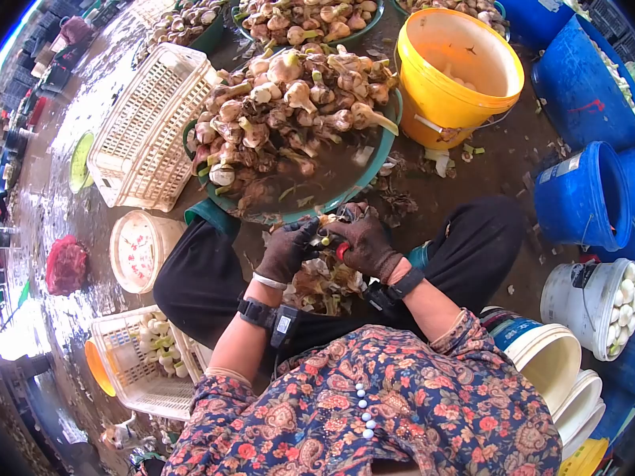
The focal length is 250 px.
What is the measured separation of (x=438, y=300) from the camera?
33.8cm

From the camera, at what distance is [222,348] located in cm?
32.4

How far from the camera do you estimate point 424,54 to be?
532mm

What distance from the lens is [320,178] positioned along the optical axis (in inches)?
23.11

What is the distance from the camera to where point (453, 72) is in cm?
52.9

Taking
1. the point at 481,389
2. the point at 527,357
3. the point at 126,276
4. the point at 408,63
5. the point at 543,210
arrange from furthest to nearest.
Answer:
the point at 126,276 → the point at 543,210 → the point at 408,63 → the point at 527,357 → the point at 481,389

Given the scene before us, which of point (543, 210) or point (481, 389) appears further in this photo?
point (543, 210)

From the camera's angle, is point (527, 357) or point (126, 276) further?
point (126, 276)

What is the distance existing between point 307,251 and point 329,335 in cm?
15.6

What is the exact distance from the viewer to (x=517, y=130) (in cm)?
61.2

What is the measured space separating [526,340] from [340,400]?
48.3 cm

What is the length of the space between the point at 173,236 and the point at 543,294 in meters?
1.274

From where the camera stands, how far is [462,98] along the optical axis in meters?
0.358

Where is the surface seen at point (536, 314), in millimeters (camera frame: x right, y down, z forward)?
(805, 280, 598)

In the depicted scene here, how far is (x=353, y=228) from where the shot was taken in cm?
37.2

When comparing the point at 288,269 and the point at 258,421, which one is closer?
the point at 258,421

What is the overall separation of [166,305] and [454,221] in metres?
0.565

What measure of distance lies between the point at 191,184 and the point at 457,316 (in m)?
0.895

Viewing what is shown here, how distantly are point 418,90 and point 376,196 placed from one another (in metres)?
0.342

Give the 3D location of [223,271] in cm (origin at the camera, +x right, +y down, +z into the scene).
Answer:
(-19.3, 6.7, 47.5)

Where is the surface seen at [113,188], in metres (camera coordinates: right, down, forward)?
(-0.714, -0.176, 0.620)

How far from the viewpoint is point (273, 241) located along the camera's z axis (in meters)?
0.387

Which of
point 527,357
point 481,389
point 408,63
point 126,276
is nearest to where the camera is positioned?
point 481,389
